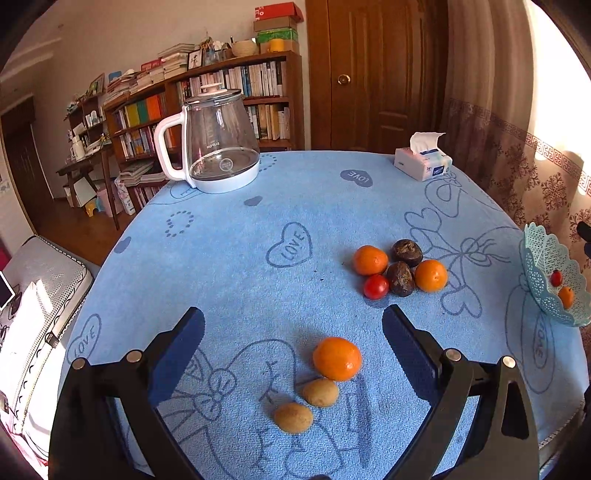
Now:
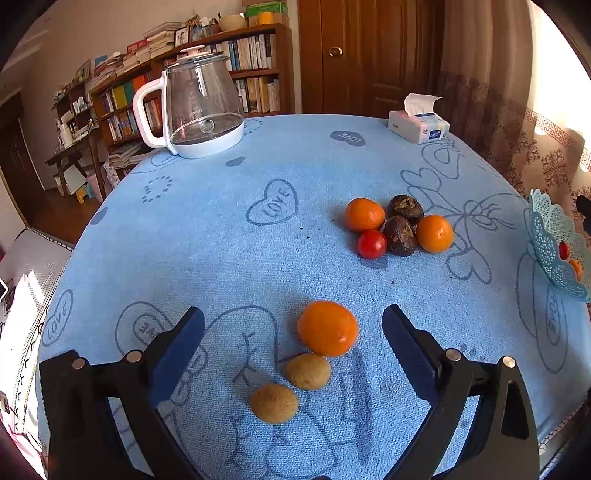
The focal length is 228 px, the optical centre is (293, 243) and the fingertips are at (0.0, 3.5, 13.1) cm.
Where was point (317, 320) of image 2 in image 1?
[329, 350]
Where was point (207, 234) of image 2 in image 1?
[231, 273]
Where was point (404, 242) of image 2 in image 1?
[403, 285]
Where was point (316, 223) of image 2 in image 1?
[328, 267]
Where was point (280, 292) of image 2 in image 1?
[297, 328]
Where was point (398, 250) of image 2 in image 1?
[398, 291]
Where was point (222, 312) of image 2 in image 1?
[249, 344]
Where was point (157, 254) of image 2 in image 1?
[184, 289]
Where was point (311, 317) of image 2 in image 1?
[323, 349]
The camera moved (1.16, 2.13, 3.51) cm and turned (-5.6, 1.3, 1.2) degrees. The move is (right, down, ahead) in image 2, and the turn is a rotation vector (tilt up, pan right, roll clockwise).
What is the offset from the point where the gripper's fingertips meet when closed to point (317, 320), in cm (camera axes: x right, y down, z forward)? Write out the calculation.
In image 1: (329, 350)
Lens distortion: small
With the camera's turn undone = (329, 350) rotated by (5.6, -1.3, -1.2) degrees = (324, 323)
Disparity in x = 324 − 317 = 7 px, too small to triangulate
Depth by eye ≈ 13.8 cm
Right of the camera ≈ 1.6 cm
Down from the camera ≈ 4.9 cm
From the fingertips = (right, down, depth) − fingertips = (1.6, 4.9, 13.8) − (0.0, 3.5, 13.1) = (1.6, 1.4, 0.7) cm
Would closing now pinch that exact spot? maybe
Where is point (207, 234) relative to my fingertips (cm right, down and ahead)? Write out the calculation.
In image 1: (231, 273)
Lens distortion: too large to triangulate
Depth by eye ≈ 23.0 cm
Right of the camera ≈ -9.2 cm
Down from the camera ≈ -1.0 cm
From the fingertips = (right, down, depth) − fingertips = (-9.2, -1.0, 23.0) − (0.0, 3.5, 13.1) = (-9.2, -4.5, 9.9) cm
Would closing now pinch that exact spot? no
